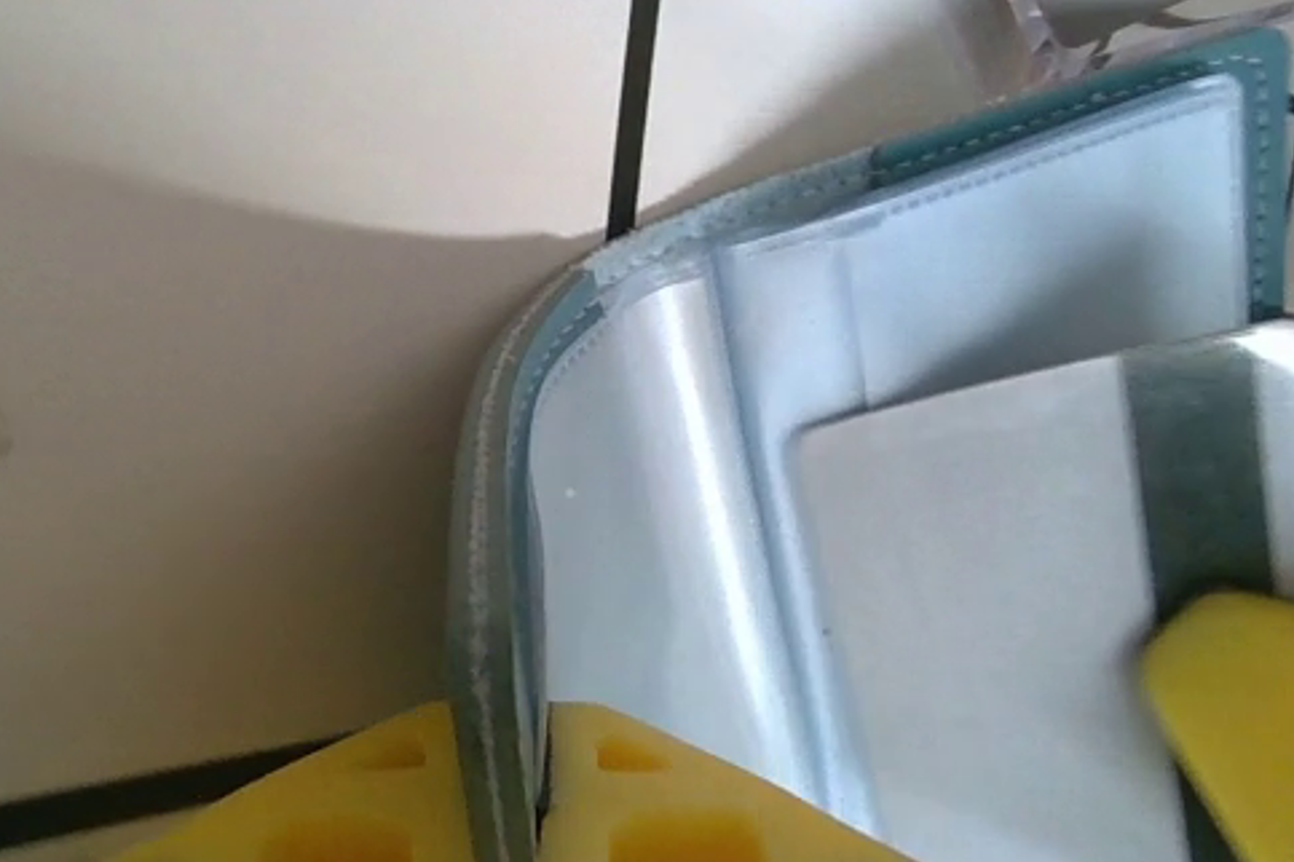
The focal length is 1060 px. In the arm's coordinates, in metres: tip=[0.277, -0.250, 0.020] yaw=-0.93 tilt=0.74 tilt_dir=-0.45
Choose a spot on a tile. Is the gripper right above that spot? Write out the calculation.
Tile: at (129, 100)
Going straight down, the gripper lands at: (432, 712)
Gap right in the image ≈ -0.027 m
Gap up in the image ≈ 0.056 m
Image right, in the arm's axes = (cos(yaw), sin(yaw)) = (cos(-0.93), sin(-0.93)) = (0.598, -0.802)
Image up, in the arm's axes = (-sin(yaw), cos(yaw)) = (0.802, 0.598)
Move = gap right × image right + gap up × image up = -0.027 × (0.598, -0.802) + 0.056 × (0.802, 0.598) = (0.029, 0.055) m
Target = tip + move = (0.277, -0.250) + (0.029, 0.055) = (0.306, -0.195) m
Length of the move = √(0.029² + 0.055²) = 0.062 m
Lined up (within 0.02 m)? 0.062 ≥ 0.02, so no
